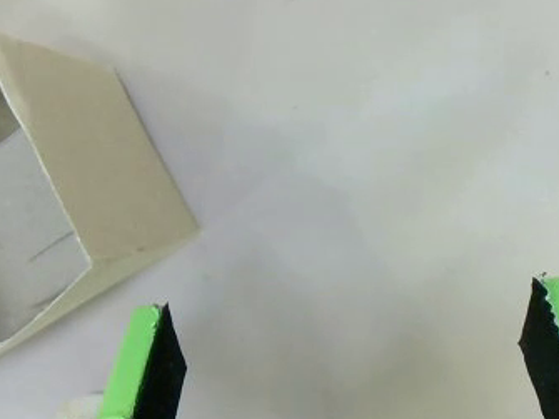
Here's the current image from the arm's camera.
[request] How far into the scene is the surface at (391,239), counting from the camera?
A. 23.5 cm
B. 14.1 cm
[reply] A
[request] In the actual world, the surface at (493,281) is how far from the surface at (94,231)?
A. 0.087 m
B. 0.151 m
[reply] B
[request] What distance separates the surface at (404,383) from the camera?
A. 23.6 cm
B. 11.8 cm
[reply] A
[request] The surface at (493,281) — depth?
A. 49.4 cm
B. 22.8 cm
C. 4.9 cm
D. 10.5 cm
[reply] B
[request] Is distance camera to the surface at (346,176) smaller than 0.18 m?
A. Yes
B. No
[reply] B
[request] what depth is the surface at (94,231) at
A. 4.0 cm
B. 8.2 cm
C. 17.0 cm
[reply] C
